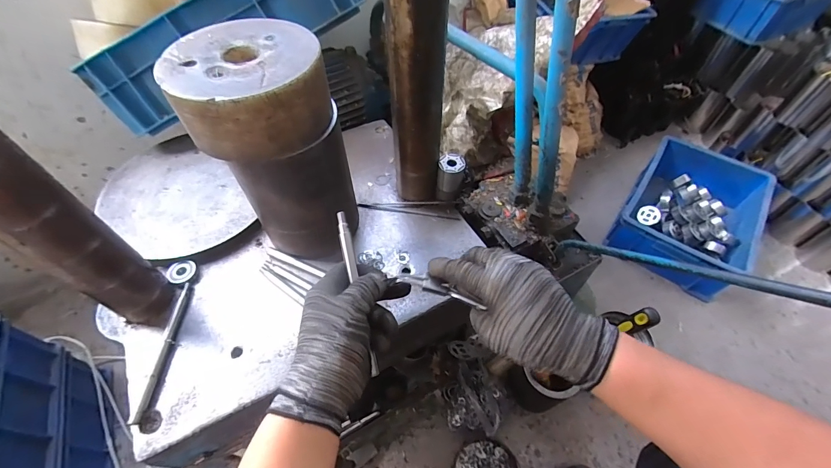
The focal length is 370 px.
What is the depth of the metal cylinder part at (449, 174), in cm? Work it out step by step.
Edge pixels: (452, 153), (449, 201)
Real span ~ 7.2 cm
Apparent span = sqrt((452 - 449)**2 + (201 - 153)**2) = 48 px
Distance from the camera = focal length * real span / apparent span = 370 * 7.2 / 48 = 55.5 cm
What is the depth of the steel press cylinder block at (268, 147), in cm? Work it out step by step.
Edge pixels: (193, 31), (335, 254)
Real span ~ 31.9 cm
Apparent span = sqrt((335 - 193)**2 + (254 - 31)**2) = 264 px
Distance from the camera = focal length * real span / apparent span = 370 * 31.9 / 264 = 44.7 cm
